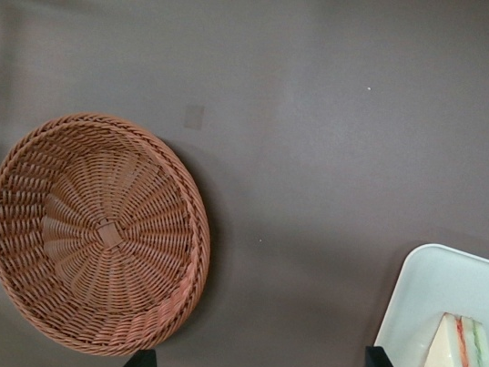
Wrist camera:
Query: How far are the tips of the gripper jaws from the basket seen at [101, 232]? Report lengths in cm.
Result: 38.1cm.
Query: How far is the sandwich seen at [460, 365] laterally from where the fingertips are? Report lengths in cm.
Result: Right 20.4cm.
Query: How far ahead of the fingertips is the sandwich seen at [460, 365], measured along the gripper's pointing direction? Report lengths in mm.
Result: 197mm.
